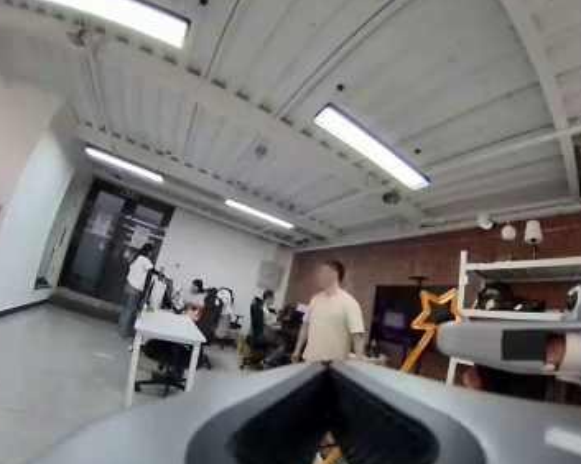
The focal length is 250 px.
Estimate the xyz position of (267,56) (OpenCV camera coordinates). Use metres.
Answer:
(-0.202, -1.350, 1.710)

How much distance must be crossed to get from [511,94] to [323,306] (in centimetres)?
222.9

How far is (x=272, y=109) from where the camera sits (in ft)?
7.463

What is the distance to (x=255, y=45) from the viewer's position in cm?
163.1

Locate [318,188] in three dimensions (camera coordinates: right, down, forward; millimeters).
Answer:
(400, -639, 3560)

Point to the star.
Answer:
[428,316]

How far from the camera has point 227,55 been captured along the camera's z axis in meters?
1.764

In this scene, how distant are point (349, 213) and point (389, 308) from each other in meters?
1.773

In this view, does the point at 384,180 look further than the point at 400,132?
Yes

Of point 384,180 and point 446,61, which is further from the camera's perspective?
point 384,180

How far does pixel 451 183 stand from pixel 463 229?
71.6 centimetres

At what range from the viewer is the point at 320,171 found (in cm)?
314.3

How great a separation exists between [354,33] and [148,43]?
5.514 feet

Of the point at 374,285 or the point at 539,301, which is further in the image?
the point at 374,285

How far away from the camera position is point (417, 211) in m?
3.229

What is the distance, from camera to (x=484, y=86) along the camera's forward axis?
1.333 metres

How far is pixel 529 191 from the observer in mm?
2097

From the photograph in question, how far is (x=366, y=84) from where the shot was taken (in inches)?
67.95
